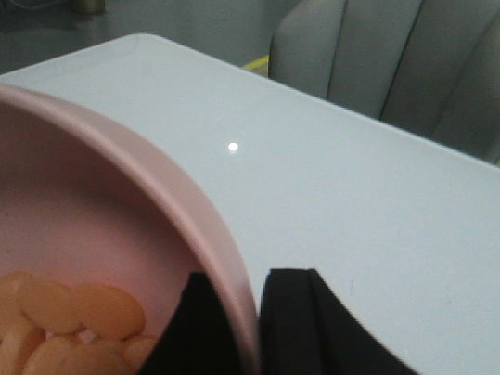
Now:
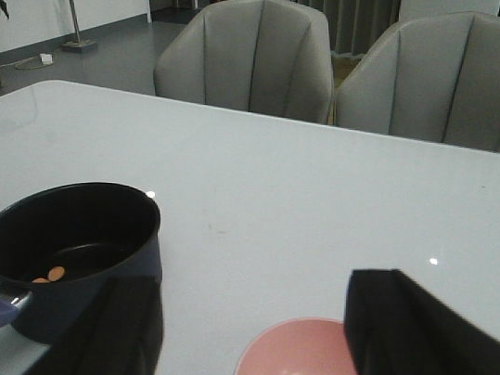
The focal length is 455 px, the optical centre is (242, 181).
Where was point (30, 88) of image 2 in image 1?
[119, 42]
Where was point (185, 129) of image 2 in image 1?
[310, 143]
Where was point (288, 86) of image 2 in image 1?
[451, 84]
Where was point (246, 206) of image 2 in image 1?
[407, 332]
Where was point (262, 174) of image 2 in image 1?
[430, 258]
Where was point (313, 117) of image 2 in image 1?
[484, 140]
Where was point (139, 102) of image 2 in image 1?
[250, 85]
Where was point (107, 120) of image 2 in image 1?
[205, 108]
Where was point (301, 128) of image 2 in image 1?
[484, 171]
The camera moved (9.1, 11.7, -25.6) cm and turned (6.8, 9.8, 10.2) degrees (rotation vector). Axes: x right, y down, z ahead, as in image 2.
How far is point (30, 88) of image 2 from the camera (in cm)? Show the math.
In image 1: (119, 42)
Lens distortion: small
Without the rotation = (119, 42) rotated by (-6.8, -9.8, -10.2) degrees = (16, 124)
Shift in y = 124 - 88 = 36 px
Pixels from centre = 124 - 181 = -57 px
Depth = (focal length * move down - pixels from centre * move ahead) / shift = (455 * 11.7 - (-57) * (-25.6)) / 36 = (5323.5 - 1459.2) / 36 = 3864.3 / 36 = 107.3 cm
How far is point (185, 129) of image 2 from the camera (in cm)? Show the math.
In image 1: (310, 143)
Lens distortion: small
Without the rotation = (310, 143) rotated by (-6.8, -9.8, -10.2) degrees = (229, 193)
Shift in y = 193 - 129 = 64 px
Pixels from centre = 193 - 181 = 12 px
Depth = (focal length * move down - pixels from centre * move ahead) / shift = (455 * 11.7 - 12 * (-25.6)) / 64 = (5323.5 - (-307.2)) / 64 = 5630.7 / 64 = 88.0 cm
